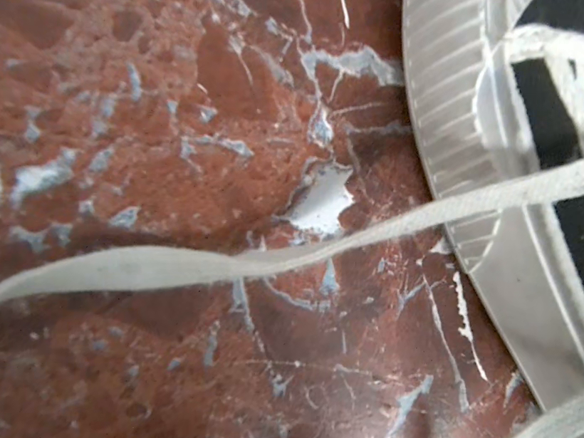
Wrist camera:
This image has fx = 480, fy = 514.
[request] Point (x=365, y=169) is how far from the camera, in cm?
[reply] 13.2 cm
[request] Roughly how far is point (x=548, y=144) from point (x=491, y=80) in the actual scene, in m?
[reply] 0.019 m
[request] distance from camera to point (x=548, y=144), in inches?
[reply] 4.1 in
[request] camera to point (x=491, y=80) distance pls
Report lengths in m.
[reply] 0.109 m
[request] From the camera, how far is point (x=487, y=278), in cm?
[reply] 12.3 cm
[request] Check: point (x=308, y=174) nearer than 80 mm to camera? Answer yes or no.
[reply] no
